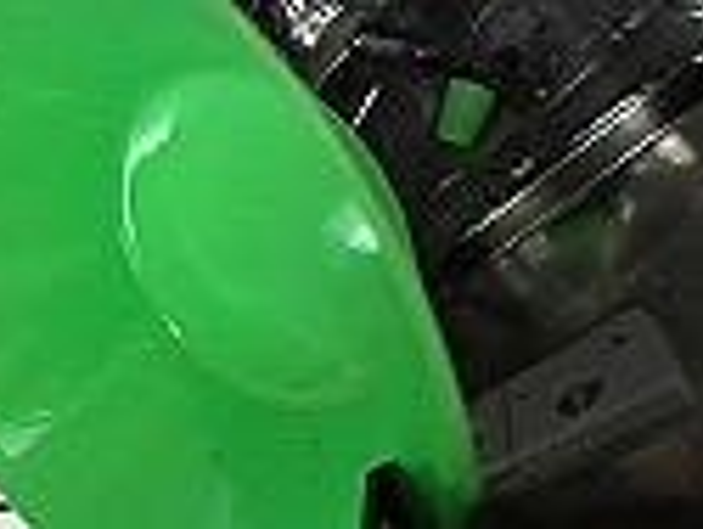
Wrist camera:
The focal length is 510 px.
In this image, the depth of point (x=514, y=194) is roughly 67.9 cm.
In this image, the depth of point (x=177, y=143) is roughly 17.2 cm.
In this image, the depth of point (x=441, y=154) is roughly 82.8 cm.
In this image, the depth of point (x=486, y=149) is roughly 77.3 cm.
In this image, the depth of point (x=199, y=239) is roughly 18.7 cm.
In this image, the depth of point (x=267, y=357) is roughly 18.6 cm.
